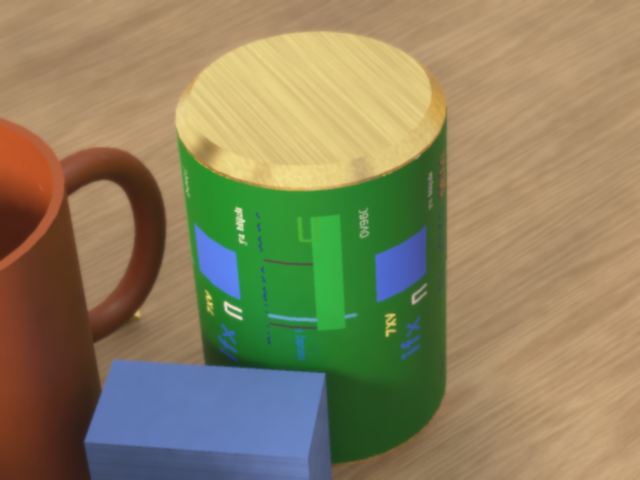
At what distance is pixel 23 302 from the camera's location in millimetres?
426

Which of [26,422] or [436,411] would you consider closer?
[26,422]

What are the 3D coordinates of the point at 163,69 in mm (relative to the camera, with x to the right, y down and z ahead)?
(-63, -69, 668)

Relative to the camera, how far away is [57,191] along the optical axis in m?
0.440

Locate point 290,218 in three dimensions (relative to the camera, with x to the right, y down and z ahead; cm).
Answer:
(-0.8, -0.6, 42.8)

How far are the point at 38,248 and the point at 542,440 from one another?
6.53 inches

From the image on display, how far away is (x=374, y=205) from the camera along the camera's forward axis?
429 millimetres

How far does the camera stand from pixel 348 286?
443 mm

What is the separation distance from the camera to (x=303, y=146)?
429 millimetres

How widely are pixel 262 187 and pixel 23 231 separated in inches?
3.90

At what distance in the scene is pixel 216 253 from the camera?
45.0cm

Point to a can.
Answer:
(323,226)

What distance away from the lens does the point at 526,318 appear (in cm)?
53.8

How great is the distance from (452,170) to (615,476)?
159 mm

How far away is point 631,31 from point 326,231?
28.6 centimetres

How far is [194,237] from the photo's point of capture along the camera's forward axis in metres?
0.460

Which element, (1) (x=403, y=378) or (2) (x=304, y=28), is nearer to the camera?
(1) (x=403, y=378)

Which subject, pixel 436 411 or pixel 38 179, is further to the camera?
pixel 436 411
